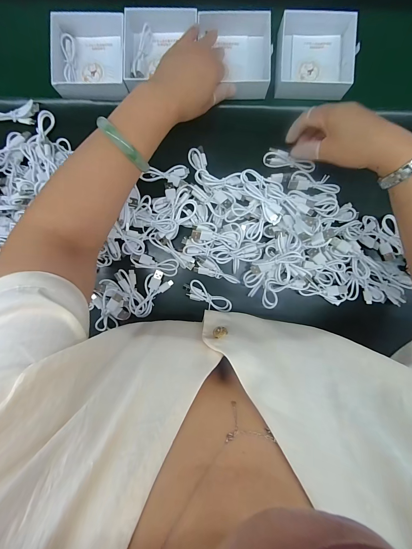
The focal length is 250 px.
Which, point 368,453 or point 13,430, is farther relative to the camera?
point 368,453

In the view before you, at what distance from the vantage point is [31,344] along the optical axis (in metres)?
0.170

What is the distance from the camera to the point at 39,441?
0.138 meters

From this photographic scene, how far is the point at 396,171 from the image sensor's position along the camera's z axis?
0.836ft

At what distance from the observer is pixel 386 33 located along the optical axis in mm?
755

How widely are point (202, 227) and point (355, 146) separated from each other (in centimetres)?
19.7

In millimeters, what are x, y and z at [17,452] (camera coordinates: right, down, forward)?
(-96, 91, 128)

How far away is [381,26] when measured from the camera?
74.0 centimetres

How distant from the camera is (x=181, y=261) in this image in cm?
36.8

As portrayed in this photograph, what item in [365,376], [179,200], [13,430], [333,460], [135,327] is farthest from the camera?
[179,200]

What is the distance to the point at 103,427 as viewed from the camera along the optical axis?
0.155m

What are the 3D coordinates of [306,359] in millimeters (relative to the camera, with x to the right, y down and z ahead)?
(95, 81, 239)

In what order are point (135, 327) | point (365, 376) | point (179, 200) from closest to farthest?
point (365, 376)
point (135, 327)
point (179, 200)

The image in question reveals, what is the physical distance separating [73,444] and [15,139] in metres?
0.409

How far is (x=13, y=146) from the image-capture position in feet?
1.168

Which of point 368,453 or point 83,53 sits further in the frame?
point 83,53

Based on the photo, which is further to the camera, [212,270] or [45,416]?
[212,270]

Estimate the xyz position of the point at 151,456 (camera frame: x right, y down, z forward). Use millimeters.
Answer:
(-32, 106, 147)

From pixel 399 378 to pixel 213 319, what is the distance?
0.182m

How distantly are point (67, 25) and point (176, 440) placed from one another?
1.792 ft

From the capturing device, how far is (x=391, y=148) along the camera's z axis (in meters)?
0.249

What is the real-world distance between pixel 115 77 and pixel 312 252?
393mm

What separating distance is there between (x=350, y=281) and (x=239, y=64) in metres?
0.365
